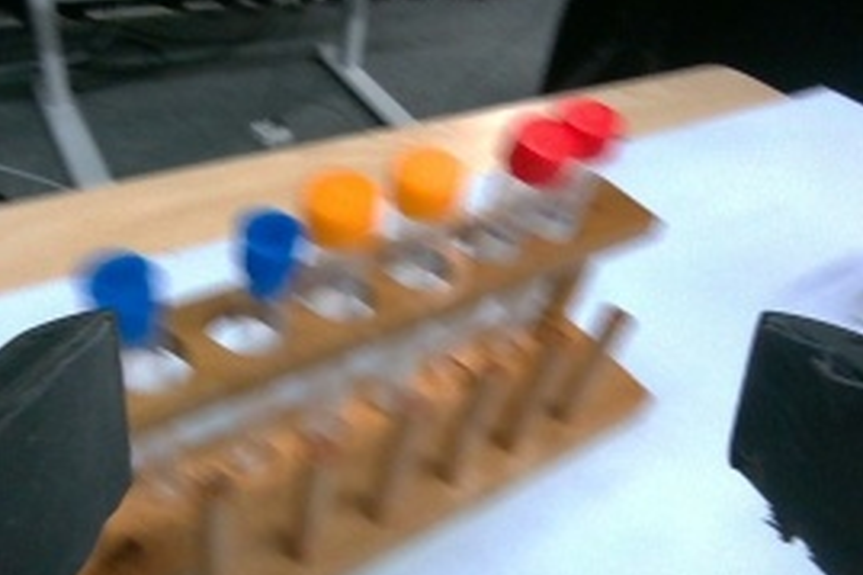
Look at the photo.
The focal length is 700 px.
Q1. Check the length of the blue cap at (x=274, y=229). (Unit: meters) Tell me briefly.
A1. The physical length of the blue cap at (x=274, y=229) comes to roughly 0.02 m.

